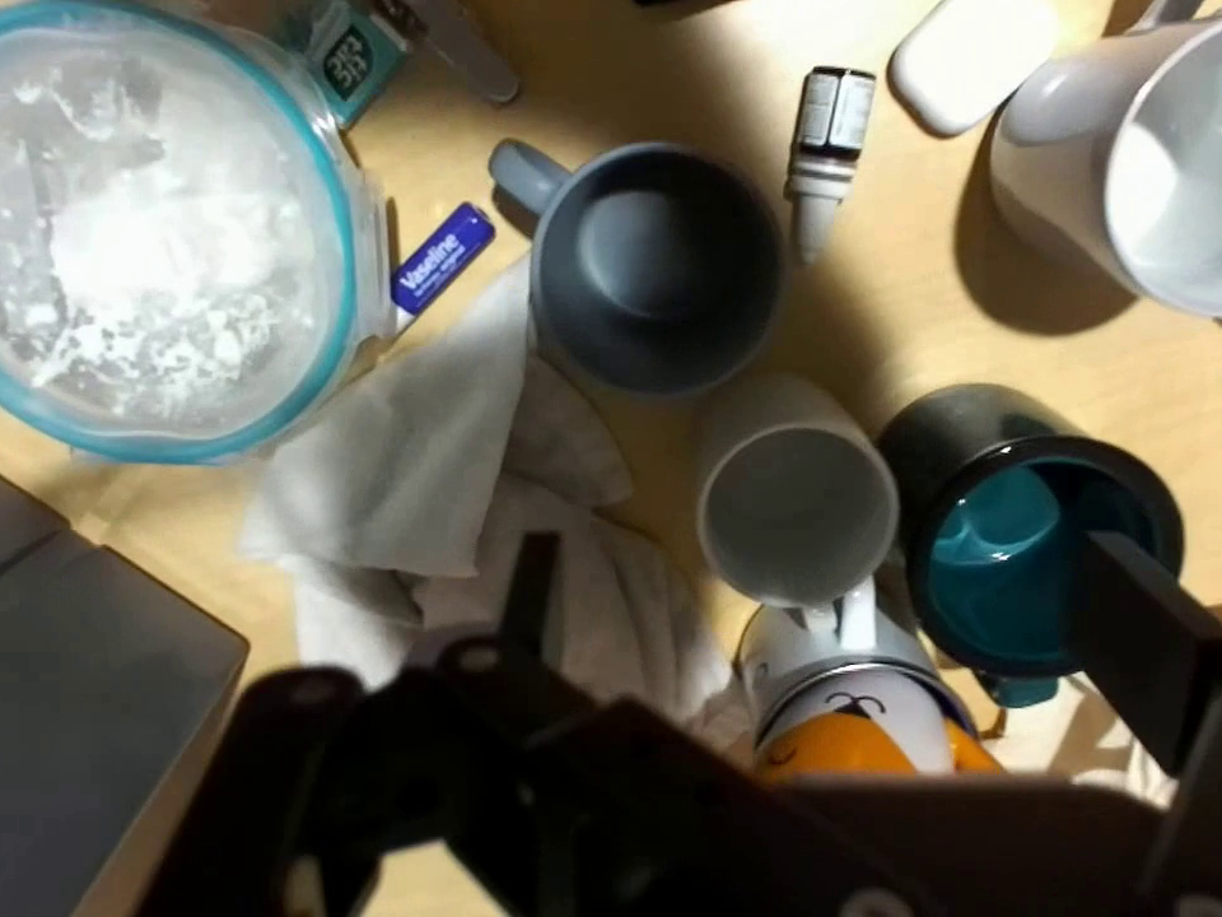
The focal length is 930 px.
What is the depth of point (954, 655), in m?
0.368
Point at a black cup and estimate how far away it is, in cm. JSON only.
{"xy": [1001, 552], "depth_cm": 44.2}
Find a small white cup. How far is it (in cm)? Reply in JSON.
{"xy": [1204, 142], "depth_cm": 35.7}
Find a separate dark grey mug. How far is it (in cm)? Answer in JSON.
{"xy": [656, 294], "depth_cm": 40.4}
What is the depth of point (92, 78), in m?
0.314
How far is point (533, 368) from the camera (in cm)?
42.1
